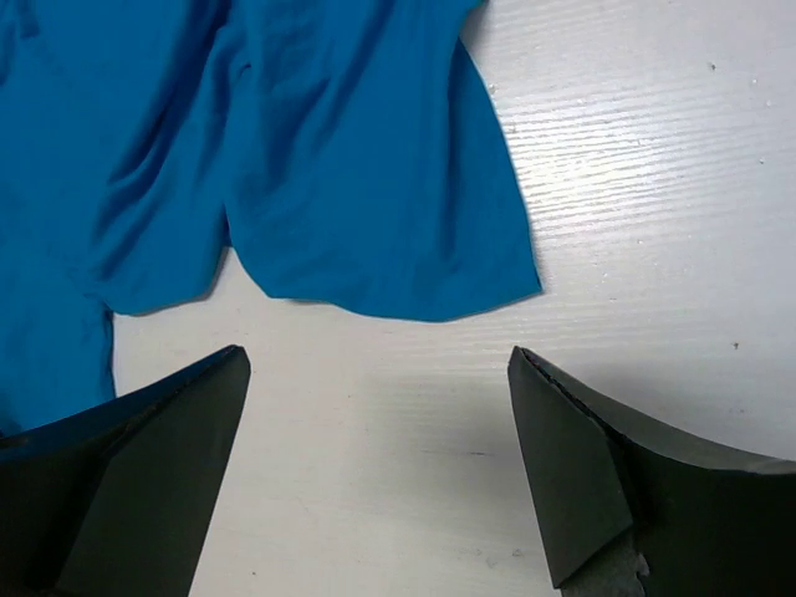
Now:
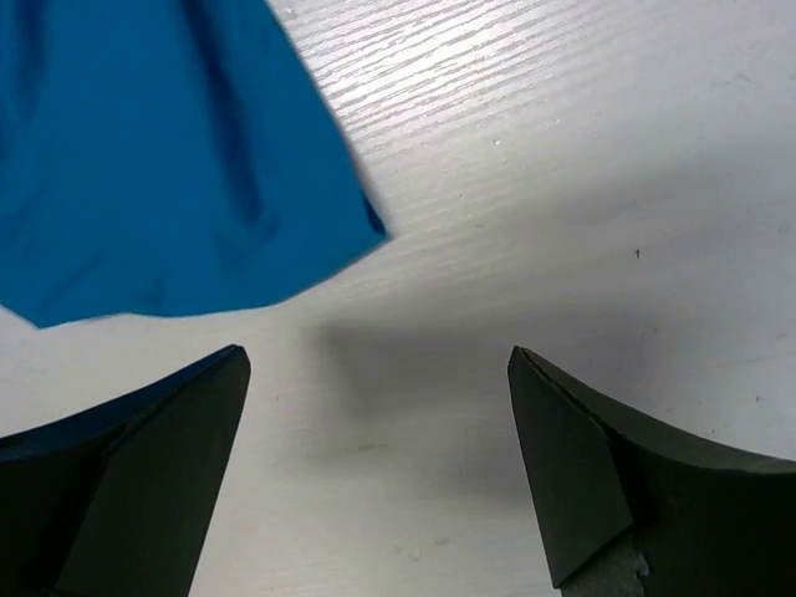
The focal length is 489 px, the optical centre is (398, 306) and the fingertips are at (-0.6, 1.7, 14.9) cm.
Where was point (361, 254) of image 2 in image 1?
[516, 299]
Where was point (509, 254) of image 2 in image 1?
[630, 324]
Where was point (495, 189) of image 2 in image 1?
[631, 275]
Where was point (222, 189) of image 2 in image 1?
[429, 232]
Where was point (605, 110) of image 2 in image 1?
[728, 235]
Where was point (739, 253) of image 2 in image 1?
out of view
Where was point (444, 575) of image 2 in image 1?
[513, 587]
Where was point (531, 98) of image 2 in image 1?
[673, 217]
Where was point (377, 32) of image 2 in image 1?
[569, 153]
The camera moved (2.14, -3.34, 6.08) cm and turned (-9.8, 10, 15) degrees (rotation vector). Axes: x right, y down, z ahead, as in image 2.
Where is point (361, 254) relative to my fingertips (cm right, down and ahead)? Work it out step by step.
Match in image 1: (516, 299)
Lens distortion: small
Without the rotation = (516, 299) rotated by (9.8, -10, -15) degrees = (414, 197)
Parallax in y = 197 - 254 = -57 px
Pixels from centre = 197 - 306 = -109 px
Depth = (focal length * move down - pixels from centre * move ahead) / parallax = (489 * (-3.34) - (-109) * 6.08) / (-57) = (-1633.26 - (-662.72)) / (-57) = -970.54 / (-57) = 17.0 cm
Right of the camera = (x - centre x) * depth / focal length = (361 - 398) * 17.0 / 489 = -1.3 cm
Down from the camera = (y - centre y) * depth / focal length = (254 - 306) * 17.0 / 489 = -1.8 cm
Offset = (right, down, depth) - fingertips = (-1.3, -1.8, 17.0) - (-0.6, 1.7, 14.9) = (-0.7, -3.5, 2.1) cm
Is that point where the fingertips would close? no
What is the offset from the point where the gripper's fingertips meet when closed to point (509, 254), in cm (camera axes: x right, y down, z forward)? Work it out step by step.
Match in image 1: (630, 324)
Lens distortion: small
Without the rotation = (630, 324) rotated by (9.8, -10, -15) degrees = (523, 195)
Parallax in y = 195 - 254 = -59 px
Pixels from centre = 195 - 306 = -111 px
Depth = (focal length * move down - pixels from centre * move ahead) / parallax = (489 * (-3.34) - (-111) * 6.08) / (-59) = (-1633.26 - (-674.88)) / (-59) = -958.38 / (-59) = 16.2 cm
Right of the camera = (x - centre x) * depth / focal length = (509 - 398) * 16.2 / 489 = 3.7 cm
Down from the camera = (y - centre y) * depth / focal length = (254 - 306) * 16.2 / 489 = -1.7 cm
Offset = (right, down, depth) - fingertips = (3.7, -1.7, 16.2) - (-0.6, 1.7, 14.9) = (4.3, -3.4, 1.3) cm
Is that point where the fingertips would close? no
